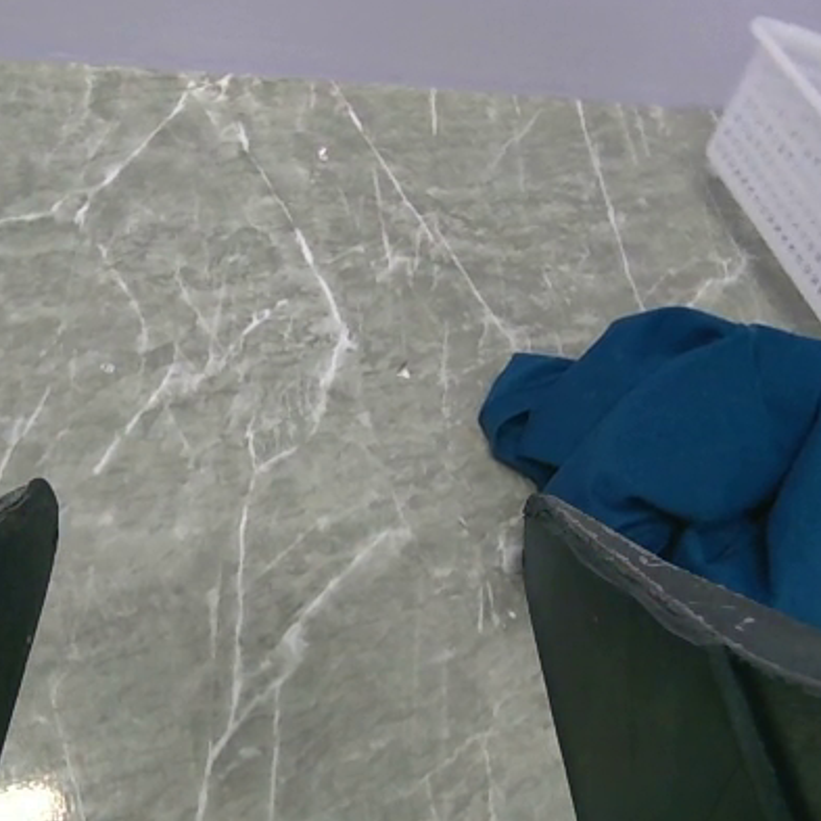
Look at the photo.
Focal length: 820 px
end effector advance needed to reach the blue fabric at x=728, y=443:
17cm
the blue fabric sideways distance from gripper:
right by 21cm
